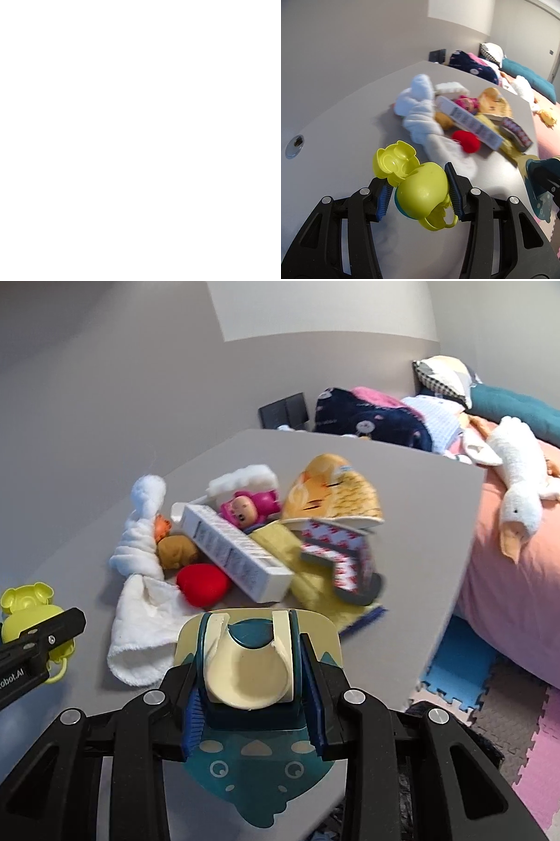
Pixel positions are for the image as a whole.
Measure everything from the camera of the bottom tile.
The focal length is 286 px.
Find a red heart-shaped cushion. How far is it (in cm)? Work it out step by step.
Pixel: (204, 584)
Edges: (184, 599), (219, 568)
Span in pixels = √((219 − 184)² + (599 − 568)²) = 47 px
Actual span ≈ 3.8 cm
Depth = focal length × actual span / span in pixels = 286 × 3.8 / 47 = 23.1 cm
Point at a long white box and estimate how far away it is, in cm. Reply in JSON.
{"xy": [234, 549], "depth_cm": 22.9}
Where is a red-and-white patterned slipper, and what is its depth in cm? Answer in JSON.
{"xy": [341, 558], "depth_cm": 21.7}
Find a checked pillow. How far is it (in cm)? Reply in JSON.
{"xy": [443, 374], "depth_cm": 112.0}
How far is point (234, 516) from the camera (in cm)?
28.6
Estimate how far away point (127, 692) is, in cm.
19.6
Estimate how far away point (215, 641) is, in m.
0.096
